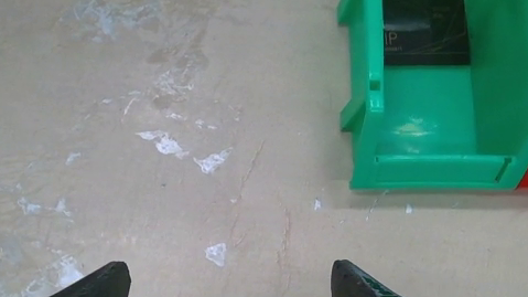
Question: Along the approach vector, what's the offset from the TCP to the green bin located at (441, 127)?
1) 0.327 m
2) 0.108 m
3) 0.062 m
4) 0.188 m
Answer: 4)

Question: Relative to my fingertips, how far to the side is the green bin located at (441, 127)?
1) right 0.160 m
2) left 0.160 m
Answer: 1)

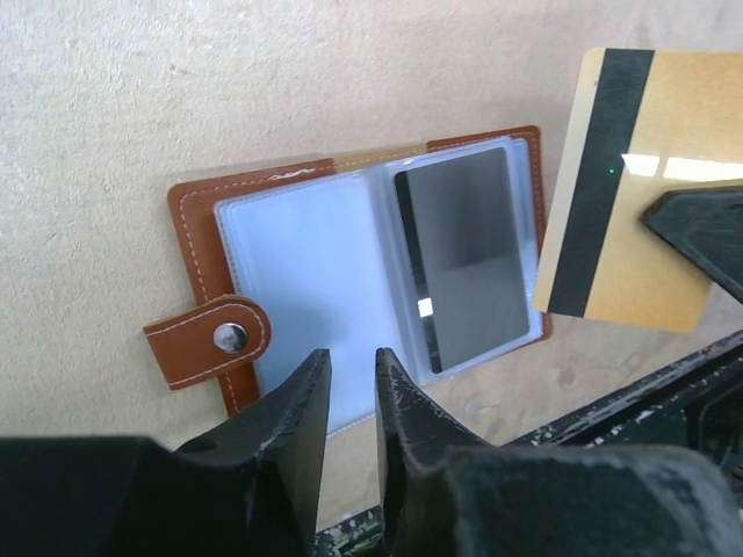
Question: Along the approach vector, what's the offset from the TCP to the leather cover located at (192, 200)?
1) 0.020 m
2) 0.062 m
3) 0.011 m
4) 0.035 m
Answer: 4)

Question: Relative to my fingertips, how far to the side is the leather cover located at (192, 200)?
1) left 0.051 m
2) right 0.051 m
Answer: 1)

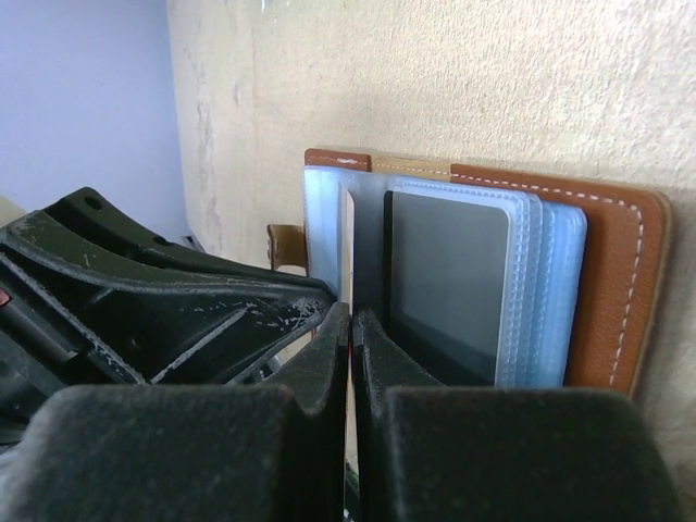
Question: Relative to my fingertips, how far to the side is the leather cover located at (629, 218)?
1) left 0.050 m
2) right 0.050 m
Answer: 2)

